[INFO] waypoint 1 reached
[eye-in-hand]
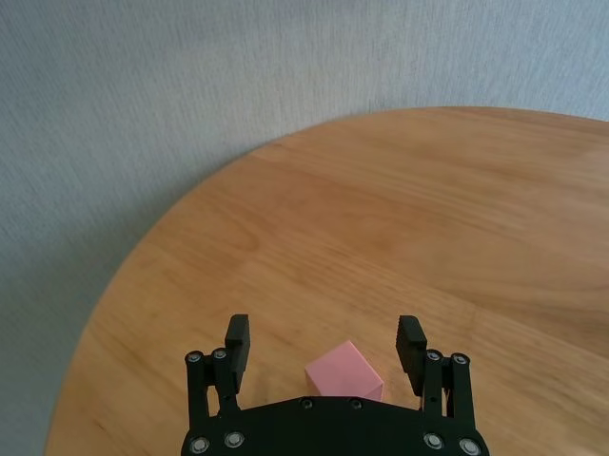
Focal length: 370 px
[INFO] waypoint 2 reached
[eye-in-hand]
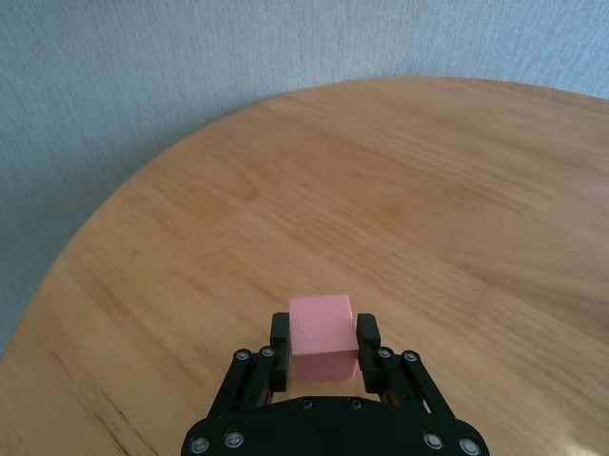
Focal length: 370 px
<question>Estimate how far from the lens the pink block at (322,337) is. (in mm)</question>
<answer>172 millimetres</answer>
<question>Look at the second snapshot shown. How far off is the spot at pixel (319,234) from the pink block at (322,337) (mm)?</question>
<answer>97 millimetres</answer>
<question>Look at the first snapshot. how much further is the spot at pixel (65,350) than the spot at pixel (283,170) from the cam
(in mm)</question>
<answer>88 millimetres</answer>
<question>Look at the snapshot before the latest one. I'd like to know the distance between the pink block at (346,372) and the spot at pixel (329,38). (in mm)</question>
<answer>347 millimetres</answer>
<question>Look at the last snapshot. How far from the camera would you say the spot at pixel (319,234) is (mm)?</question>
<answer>257 millimetres</answer>
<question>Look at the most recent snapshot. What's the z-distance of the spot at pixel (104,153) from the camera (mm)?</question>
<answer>378 millimetres</answer>
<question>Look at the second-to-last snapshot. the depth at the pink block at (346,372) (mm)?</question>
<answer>193 millimetres</answer>
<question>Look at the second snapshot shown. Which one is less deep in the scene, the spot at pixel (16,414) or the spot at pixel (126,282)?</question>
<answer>the spot at pixel (16,414)</answer>
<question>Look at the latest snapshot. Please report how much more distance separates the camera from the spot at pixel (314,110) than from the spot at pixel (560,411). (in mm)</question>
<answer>204 millimetres</answer>
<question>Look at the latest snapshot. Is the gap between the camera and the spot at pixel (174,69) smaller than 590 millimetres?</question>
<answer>yes</answer>
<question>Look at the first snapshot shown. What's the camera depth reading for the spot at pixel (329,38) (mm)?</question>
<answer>397 millimetres</answer>
